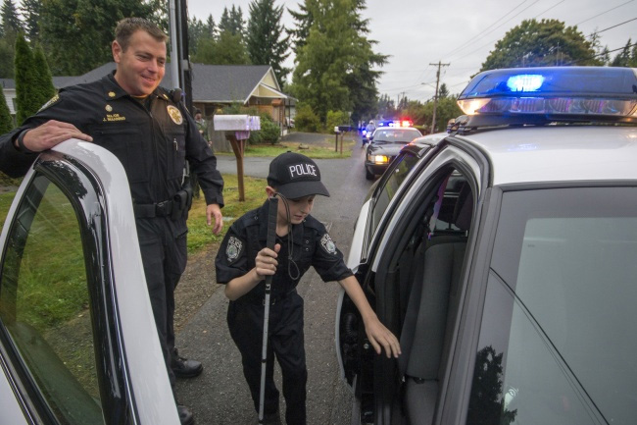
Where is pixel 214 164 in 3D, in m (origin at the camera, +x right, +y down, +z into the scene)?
(-0.68, -0.31, 2.53)

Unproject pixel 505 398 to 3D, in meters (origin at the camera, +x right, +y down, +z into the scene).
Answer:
(0.47, 0.47, 0.99)

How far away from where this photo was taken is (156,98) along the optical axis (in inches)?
85.4

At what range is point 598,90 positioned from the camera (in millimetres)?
1621

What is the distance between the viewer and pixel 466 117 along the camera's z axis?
2.04 m

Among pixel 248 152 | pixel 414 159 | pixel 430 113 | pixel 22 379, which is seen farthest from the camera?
pixel 430 113

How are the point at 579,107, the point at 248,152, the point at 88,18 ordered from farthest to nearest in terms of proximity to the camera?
the point at 88,18 > the point at 248,152 > the point at 579,107

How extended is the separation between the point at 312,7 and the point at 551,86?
4915 centimetres

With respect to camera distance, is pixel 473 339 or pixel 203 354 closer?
pixel 473 339

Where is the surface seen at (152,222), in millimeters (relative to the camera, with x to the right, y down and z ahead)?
(-879, 52, 2072)

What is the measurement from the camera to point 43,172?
1334mm

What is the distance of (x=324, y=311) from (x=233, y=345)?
94 centimetres

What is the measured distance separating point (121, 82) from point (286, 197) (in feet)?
3.77

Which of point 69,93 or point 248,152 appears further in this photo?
point 248,152

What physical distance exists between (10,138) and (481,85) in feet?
6.96

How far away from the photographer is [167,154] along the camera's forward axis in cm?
214

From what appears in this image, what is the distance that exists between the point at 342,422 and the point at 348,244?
321 cm

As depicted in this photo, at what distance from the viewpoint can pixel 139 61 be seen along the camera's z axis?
1.99m

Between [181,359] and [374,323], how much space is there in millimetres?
1700

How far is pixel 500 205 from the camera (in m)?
1.09

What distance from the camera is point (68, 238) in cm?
128

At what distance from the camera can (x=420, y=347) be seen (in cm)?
166

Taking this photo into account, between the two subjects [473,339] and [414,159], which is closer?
[473,339]
